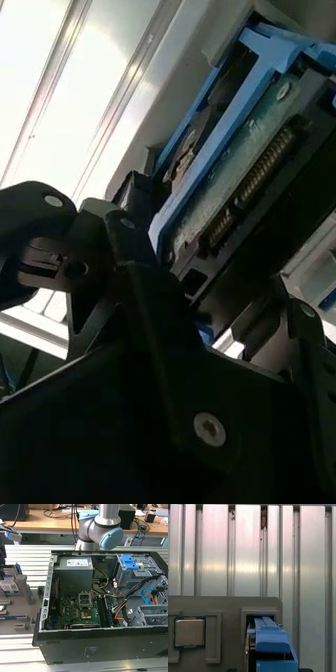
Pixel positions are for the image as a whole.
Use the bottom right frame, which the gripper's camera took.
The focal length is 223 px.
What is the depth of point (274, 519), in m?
0.273
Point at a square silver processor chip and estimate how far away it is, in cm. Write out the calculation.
Pixel: (190, 633)
Edge pixels: (189, 617), (189, 647)
Size in pixels = 647 - 617 = 30 px
Physical size ~ 3.3 cm
Distance = focal length * physical size / size in pixels = 223 * 3.3 / 30 = 24.5 cm
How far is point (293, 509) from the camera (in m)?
0.280
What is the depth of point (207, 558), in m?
0.271
